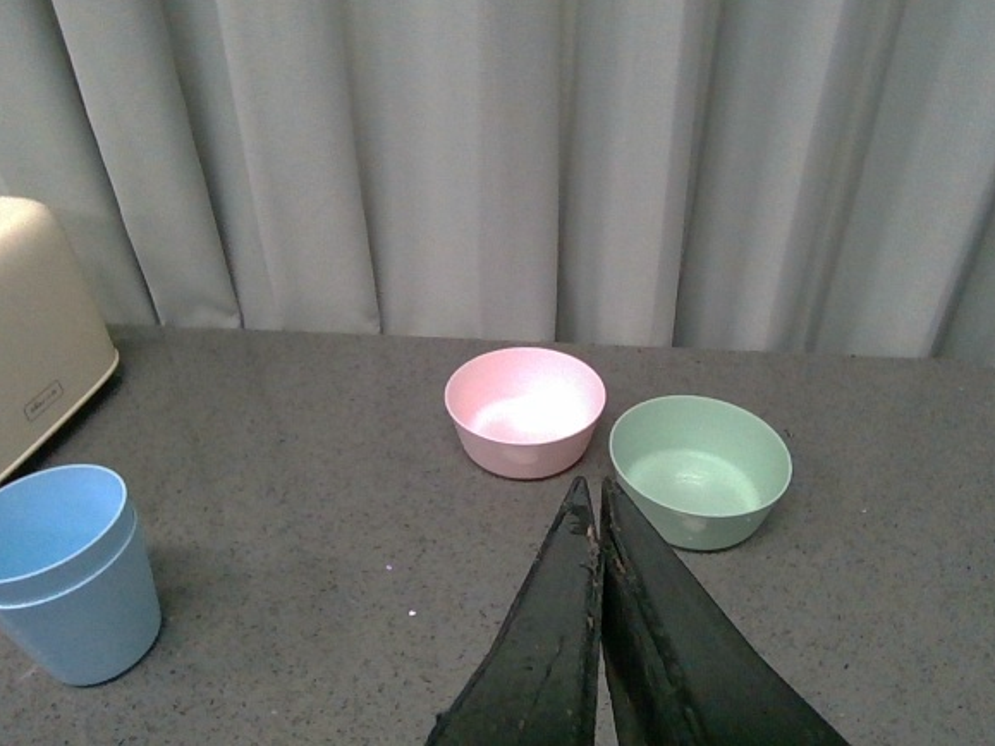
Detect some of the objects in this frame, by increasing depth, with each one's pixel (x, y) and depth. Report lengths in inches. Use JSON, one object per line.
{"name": "green bowl", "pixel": [707, 473], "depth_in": 19.6}
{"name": "pink bowl", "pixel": [519, 413], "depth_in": 22.0}

